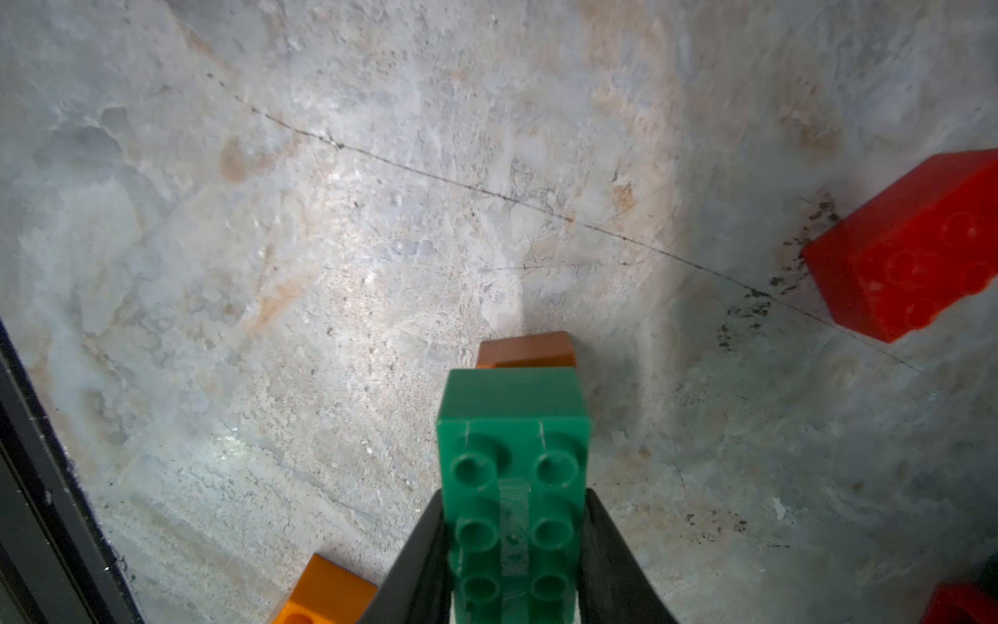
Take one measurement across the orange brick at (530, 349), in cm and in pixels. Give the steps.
Physical size ≈ 3.1 cm
Endpoints: (479, 350), (572, 349)
Size in the image = sqrt((572 - 479)^2 + (350 - 349)^2) = 93 px
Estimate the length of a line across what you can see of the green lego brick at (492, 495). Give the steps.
Physical size ≈ 3.0 cm
Endpoints: (443, 495), (584, 495)
Size in the image = 584 - 443 = 141 px
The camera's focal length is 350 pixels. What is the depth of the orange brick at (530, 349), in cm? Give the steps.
Distance from the camera = focal length * physical size / size in the image = 350 * 3.1 / 93 = 11.7 cm
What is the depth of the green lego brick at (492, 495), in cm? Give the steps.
Distance from the camera = focal length * physical size / size in the image = 350 * 3.0 / 141 = 7.4 cm
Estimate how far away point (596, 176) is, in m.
0.113
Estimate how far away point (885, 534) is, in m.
0.154
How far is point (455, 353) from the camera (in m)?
0.128
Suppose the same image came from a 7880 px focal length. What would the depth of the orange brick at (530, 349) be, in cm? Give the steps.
Distance from the camera = focal length * physical size / size in the image = 7880 * 3.1 / 93 = 262.7 cm
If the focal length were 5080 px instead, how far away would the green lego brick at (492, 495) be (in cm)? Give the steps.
Distance from the camera = focal length * physical size / size in the image = 5080 * 3.0 / 141 = 108.1 cm
